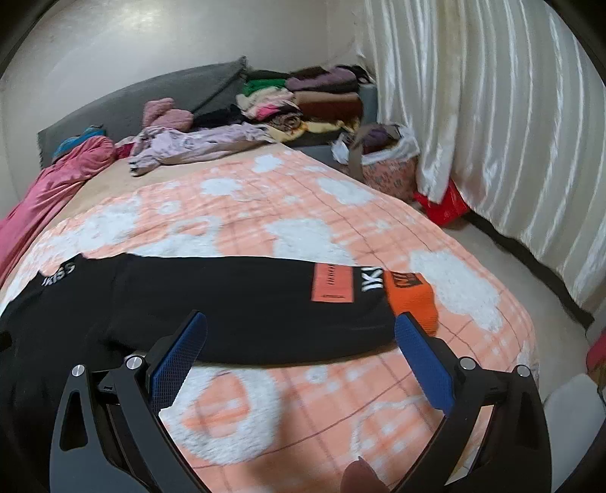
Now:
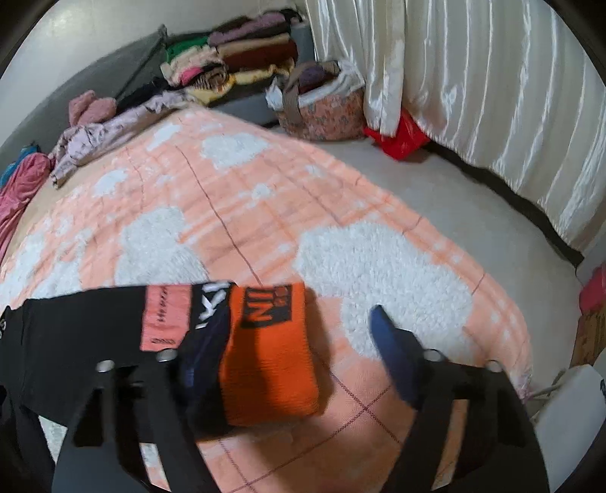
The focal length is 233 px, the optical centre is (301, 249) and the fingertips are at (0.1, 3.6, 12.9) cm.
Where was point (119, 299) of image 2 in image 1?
[288, 267]
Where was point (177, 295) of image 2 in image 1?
[342, 271]
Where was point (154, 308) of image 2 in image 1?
[323, 276]
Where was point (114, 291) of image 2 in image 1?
[282, 261]
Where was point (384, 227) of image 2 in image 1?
[452, 256]
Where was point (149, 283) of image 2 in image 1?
[313, 261]
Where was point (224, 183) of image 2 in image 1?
[354, 214]
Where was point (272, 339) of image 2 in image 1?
[414, 292]
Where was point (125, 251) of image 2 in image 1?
[281, 238]
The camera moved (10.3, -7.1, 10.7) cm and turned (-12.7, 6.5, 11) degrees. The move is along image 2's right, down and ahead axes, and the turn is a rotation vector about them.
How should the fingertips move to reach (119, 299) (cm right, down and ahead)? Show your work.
Same point in image 1: (288, 267)
Lens distortion: too large to triangulate
Depth ≈ 14.2 cm
Right of the camera ≈ -14.7 cm
Down from the camera ≈ 4.1 cm
From the fingertips = (right, down, depth) - fingertips = (-14.7, 4.1, 14.2) - (0.1, 3.6, 12.9) = (-14.8, 0.5, 1.3) cm
Would the fingertips close on that exact spot? no
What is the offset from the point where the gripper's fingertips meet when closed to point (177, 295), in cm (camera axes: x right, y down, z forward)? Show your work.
Same point in image 1: (342, 271)
Lens distortion: too large to triangulate
Depth ≈ 14.8 cm
Right of the camera ≈ -8.9 cm
Down from the camera ≈ 3.3 cm
From the fingertips = (right, down, depth) - fingertips = (-8.9, 3.3, 14.8) - (0.1, 3.6, 12.9) = (-9.0, -0.3, 1.9) cm
Would the fingertips close on that exact spot? no
